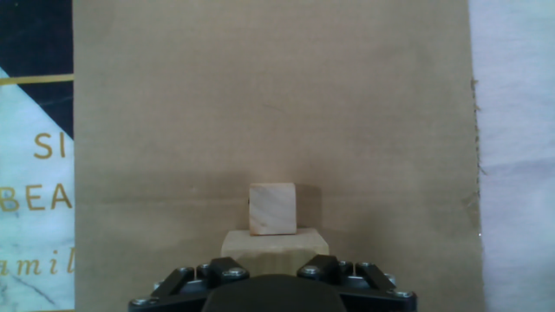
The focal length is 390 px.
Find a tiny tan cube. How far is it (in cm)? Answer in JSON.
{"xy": [273, 209], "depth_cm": 21.2}
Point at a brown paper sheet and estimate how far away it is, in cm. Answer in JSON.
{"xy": [259, 103], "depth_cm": 28.2}
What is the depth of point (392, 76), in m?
0.29
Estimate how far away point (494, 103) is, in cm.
29.0
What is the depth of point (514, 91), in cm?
29.1
